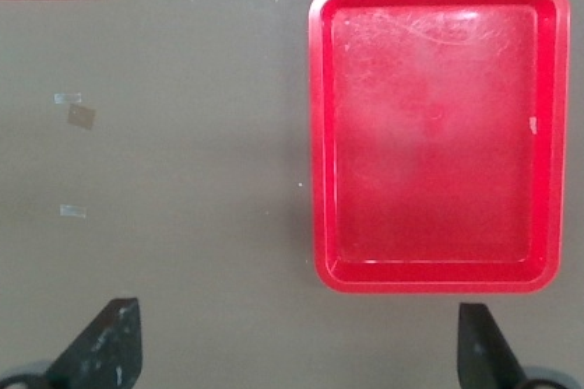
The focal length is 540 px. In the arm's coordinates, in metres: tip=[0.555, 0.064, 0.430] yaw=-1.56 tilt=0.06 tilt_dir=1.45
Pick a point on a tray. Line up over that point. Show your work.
Tray: pixel (440, 76)
Spot straight below the gripper: (348, 128)
Offset right in the image: about 0.100 m
Offset up in the image: about 0.055 m
Image right, in the arm's axes = (cos(yaw), sin(yaw)) = (cos(-1.56), sin(-1.56)) = (0.011, -1.000)
Image up, in the arm's axes = (-sin(yaw), cos(yaw)) = (1.000, 0.011)
Move = offset right * image right + offset up * image up = 0.100 * (0.011, -1.000) + 0.055 * (1.000, 0.011) = (0.056, -0.099) m
Goal = tip + move = (0.555, 0.064) + (0.056, -0.099) = (0.611, -0.035) m
Distance to move = sqrt(0.056^2 + (-0.099)^2) = 0.114 m
Lined up before the move (within 0.02 m)? 0.114 >= 0.02, so no
